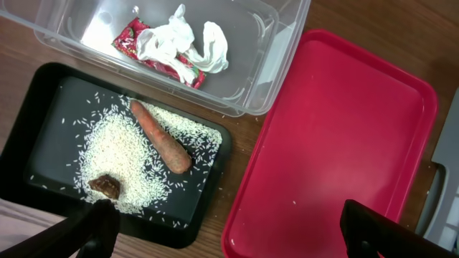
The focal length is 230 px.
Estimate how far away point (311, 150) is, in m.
0.394
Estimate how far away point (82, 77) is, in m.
0.329
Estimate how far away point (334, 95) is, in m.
0.398
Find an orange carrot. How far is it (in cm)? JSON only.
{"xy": [161, 137], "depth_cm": 32.8}
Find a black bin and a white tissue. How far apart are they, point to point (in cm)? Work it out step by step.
Black bin: pixel (54, 115), depth ≈ 32.7 cm
White tissue: pixel (182, 39), depth ≈ 32.0 cm
Offset in the image plane ≈ 21.2 cm
Depth offset = 32.7 - 32.0 = 0.7 cm
Total distance = √(offset in the image plane² + depth offset²) = √(21.2² + 0.7²) = 21.2 cm
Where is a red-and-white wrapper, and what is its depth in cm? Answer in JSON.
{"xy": [129, 39], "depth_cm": 32.4}
